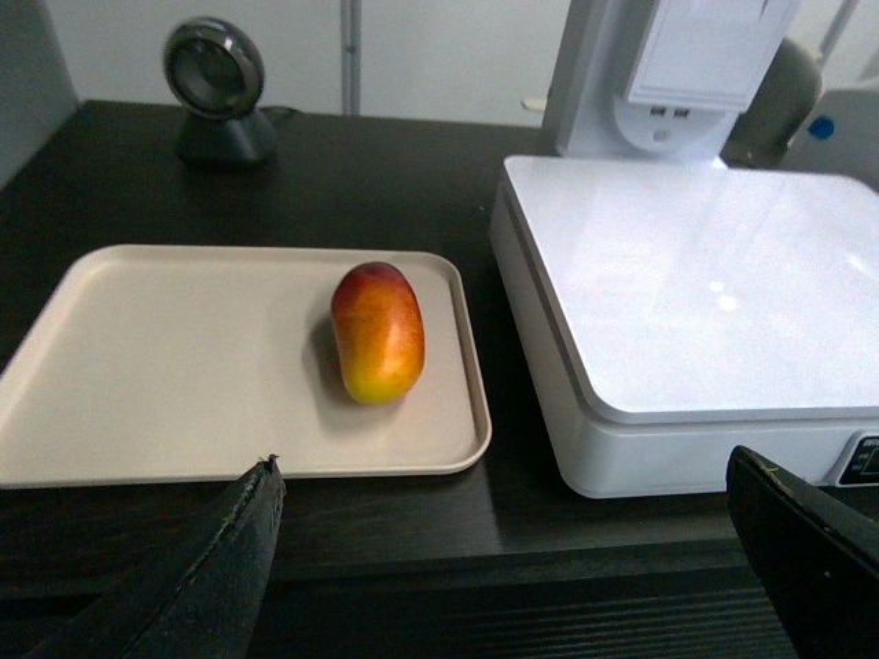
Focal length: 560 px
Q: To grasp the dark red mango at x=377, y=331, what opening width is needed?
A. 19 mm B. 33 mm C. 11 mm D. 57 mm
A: D. 57 mm
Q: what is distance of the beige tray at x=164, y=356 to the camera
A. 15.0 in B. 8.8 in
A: A. 15.0 in
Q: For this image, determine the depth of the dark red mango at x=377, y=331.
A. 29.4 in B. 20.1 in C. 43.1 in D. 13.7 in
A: D. 13.7 in
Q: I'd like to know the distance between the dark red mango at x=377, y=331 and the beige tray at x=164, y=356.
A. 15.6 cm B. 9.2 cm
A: A. 15.6 cm
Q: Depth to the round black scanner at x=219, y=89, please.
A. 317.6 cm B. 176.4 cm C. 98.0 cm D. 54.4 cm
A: D. 54.4 cm
